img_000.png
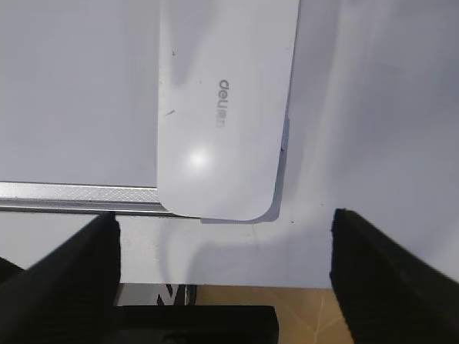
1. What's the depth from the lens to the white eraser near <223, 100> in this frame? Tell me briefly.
The camera is 0.180 metres from the white eraser near <223, 100>.
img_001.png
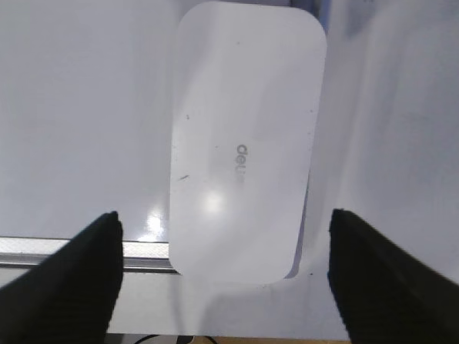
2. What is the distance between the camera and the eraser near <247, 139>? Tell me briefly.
Maybe 0.163 metres.
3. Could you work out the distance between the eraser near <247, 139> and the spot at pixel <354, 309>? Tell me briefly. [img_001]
Approximately 0.082 metres.
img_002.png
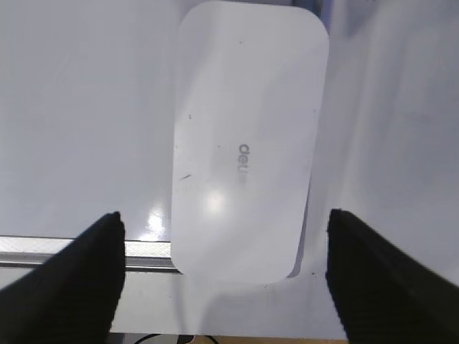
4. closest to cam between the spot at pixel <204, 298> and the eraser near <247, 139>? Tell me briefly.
The eraser near <247, 139>, I think.
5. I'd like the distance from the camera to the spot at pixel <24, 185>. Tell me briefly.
I'd estimate 0.207 metres.
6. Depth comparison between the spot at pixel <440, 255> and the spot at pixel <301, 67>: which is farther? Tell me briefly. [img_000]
It would be the spot at pixel <440, 255>.
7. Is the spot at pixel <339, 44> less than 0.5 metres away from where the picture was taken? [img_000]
Yes.
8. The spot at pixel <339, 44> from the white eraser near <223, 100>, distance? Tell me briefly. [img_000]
About 0.084 metres apart.
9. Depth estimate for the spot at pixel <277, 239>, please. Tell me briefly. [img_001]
Depth: 0.182 metres.
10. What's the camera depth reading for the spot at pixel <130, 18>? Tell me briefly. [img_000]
Estimated at 0.198 metres.
